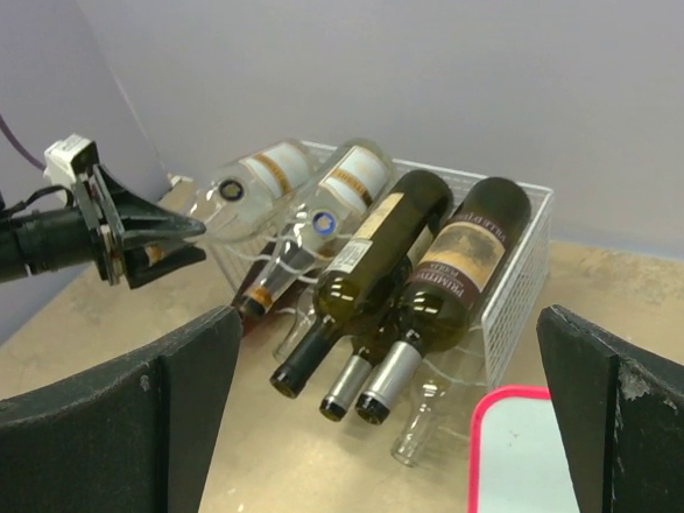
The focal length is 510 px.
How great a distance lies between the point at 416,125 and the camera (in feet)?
2.22

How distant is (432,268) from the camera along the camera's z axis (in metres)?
0.46

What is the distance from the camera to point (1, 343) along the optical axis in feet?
2.70

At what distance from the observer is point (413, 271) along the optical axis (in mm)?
522

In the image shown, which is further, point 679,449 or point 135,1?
point 135,1

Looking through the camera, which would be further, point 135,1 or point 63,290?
point 63,290

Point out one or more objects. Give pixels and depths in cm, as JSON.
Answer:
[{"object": "wine rack", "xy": [520, 273], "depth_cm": 50.5}]

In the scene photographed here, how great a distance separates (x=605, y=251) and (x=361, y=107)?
38.7 centimetres

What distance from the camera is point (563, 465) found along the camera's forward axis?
26.7 cm

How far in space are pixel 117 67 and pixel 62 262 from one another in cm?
51.9

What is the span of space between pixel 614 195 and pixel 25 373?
819mm

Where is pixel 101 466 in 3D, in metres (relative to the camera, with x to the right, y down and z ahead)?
(-0.038, 0.033, 0.083)

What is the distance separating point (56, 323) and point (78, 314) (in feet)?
0.10

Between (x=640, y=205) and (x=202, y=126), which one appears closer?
(x=640, y=205)

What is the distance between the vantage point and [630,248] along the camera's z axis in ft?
2.11

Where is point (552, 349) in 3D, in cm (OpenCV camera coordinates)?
(5.7, 2.5, 13.2)

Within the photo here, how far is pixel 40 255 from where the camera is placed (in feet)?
1.59

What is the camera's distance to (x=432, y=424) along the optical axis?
0.51 meters
